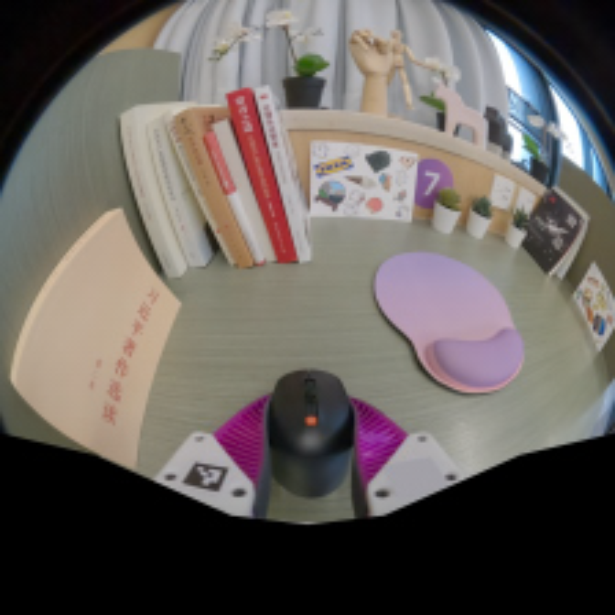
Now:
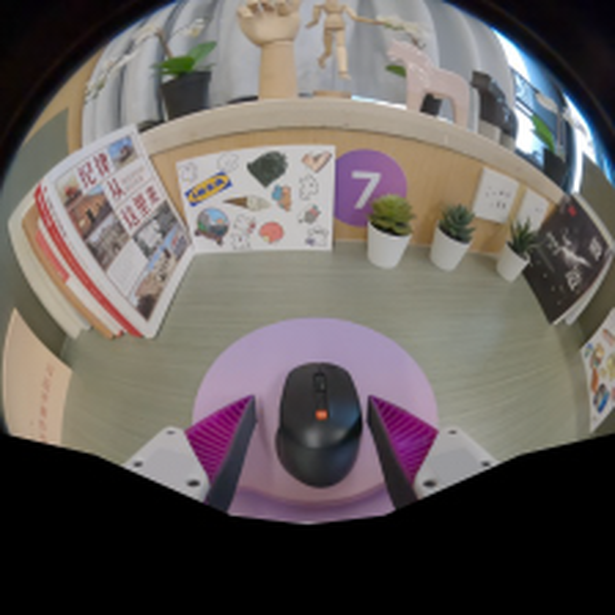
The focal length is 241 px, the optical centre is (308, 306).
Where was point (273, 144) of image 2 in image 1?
[382, 145]
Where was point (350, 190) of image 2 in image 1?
[423, 183]
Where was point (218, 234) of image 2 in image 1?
[334, 202]
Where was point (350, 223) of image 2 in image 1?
[419, 204]
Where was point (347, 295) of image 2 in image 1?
[432, 244]
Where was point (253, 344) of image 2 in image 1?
[396, 263]
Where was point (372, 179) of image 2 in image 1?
[435, 177]
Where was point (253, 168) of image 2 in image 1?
[370, 159]
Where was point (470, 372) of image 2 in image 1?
[509, 287]
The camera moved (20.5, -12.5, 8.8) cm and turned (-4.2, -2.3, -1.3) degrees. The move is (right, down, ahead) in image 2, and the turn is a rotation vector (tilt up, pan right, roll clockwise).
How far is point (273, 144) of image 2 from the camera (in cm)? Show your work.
Match in image 1: (382, 145)
Lens distortion: too large to triangulate
Estimated depth ~ 24.2 cm
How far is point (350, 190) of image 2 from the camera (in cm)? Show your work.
Match in image 1: (423, 183)
Lens distortion: too large to triangulate
Estimated depth ~ 29.1 cm
